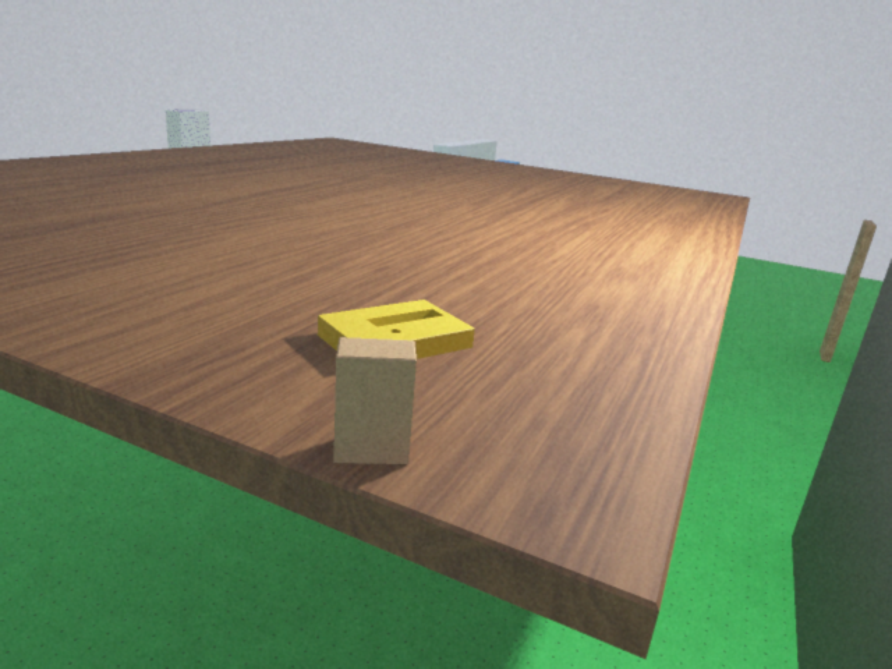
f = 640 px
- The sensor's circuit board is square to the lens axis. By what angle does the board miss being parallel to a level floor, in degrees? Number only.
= 68
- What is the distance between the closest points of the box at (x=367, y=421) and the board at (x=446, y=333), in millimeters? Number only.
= 85
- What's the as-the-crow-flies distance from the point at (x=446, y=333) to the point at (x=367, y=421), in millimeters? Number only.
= 154
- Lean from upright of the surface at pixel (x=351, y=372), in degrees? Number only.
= 0
